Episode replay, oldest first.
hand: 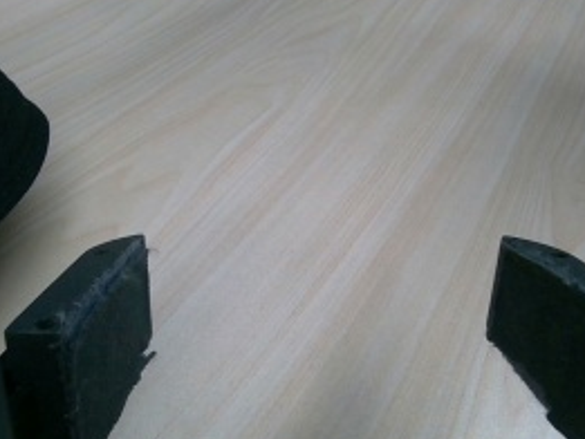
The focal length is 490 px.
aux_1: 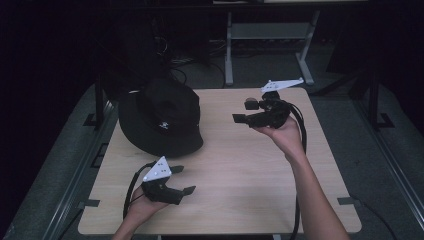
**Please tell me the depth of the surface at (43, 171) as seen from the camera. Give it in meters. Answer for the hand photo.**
0.226

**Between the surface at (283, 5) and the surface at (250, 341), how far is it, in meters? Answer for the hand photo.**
0.268

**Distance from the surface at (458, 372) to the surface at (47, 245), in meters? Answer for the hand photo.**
0.168

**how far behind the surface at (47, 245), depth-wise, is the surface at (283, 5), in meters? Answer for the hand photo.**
0.158

